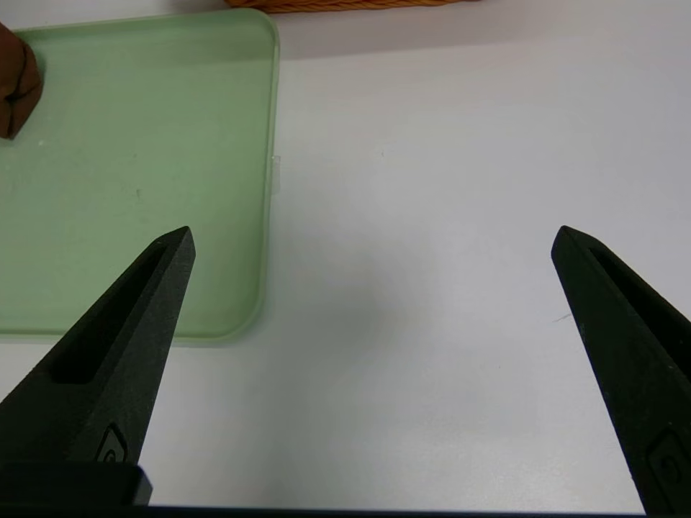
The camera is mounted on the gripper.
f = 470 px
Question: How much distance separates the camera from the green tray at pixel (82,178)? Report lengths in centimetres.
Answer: 36.4

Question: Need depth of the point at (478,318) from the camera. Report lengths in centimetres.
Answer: 30.2

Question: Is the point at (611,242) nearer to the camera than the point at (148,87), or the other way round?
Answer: point at (611,242)

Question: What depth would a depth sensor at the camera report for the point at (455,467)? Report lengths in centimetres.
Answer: 28.0

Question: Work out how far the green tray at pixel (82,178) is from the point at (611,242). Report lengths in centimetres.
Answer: 38.9

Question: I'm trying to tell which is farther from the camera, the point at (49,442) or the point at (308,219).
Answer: point at (308,219)

